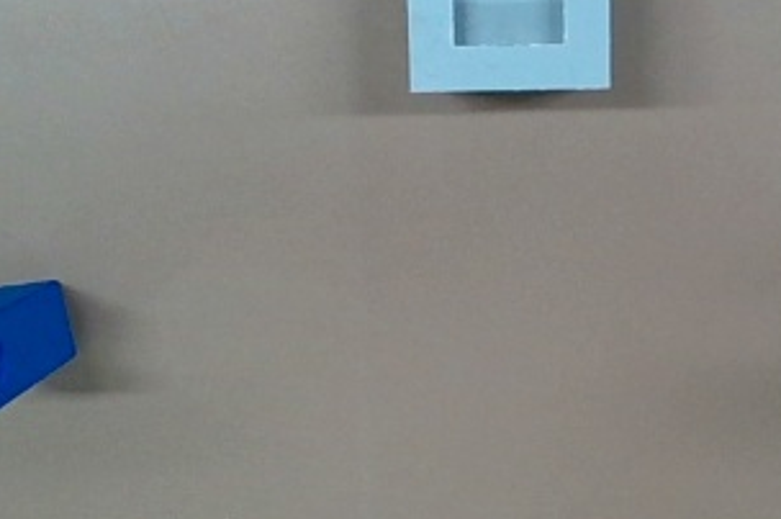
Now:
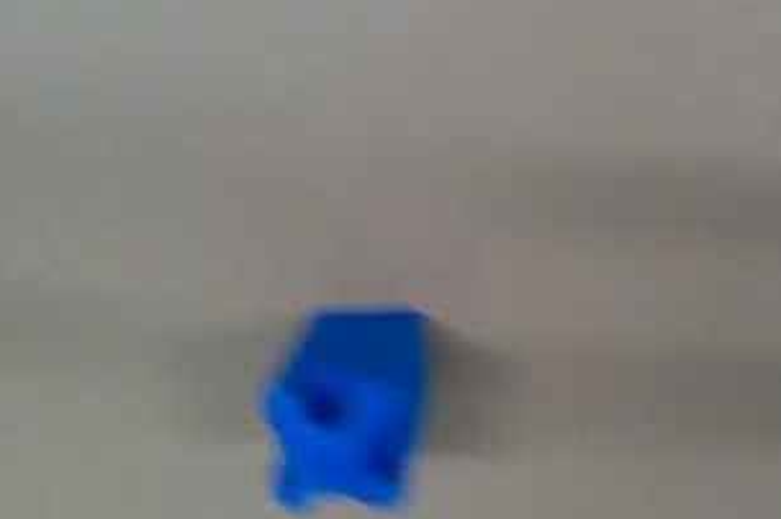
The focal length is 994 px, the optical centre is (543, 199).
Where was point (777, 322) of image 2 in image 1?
[325, 261]
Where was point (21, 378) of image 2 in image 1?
out of view
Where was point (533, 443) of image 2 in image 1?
[159, 375]
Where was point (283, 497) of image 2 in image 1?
out of view
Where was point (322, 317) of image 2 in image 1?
out of view
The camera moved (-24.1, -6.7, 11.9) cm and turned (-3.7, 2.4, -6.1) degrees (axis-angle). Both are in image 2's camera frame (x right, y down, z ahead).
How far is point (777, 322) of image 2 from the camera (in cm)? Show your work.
Match in image 1: (325, 261)
Lens distortion: small
Corrected for the turn = (325, 261) rotated by (3.7, -2.4, 6.1) degrees = (279, 171)
Parallax in x = 279 − 777 = -498 px
Pixels from centre = 279 − 543 = -264 px
Depth = (focal length × move right − pixels from centre × move ahead) ÷ parallax = (994 × (-24.1) − (-264) × 11.9) ÷ (-498) = (-23955.4 − (-3141.6)) ÷ (-498) = -20813.8 ÷ (-498) = 41.8 cm
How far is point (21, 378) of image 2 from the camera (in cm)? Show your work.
Match in image 1: out of view, so can't triangulate
Depth ≈ 41.7 cm
